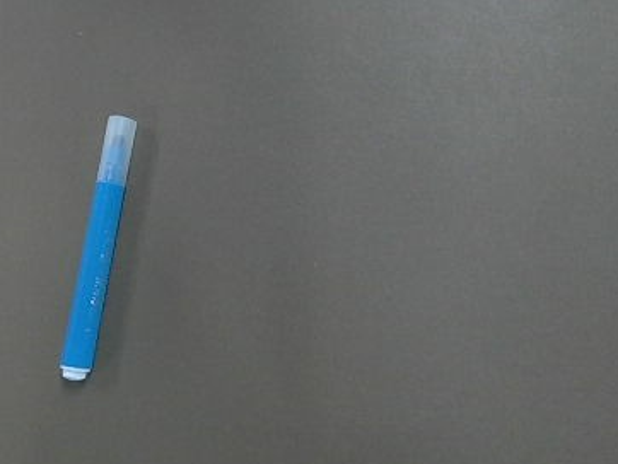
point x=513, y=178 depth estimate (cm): 39.1
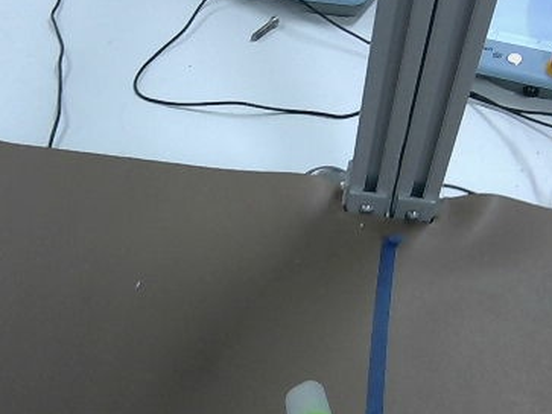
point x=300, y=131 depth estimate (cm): 72.0
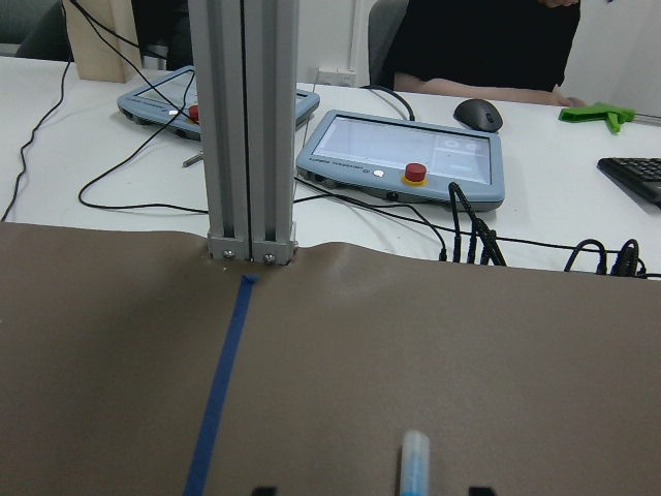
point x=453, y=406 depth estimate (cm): 30.3
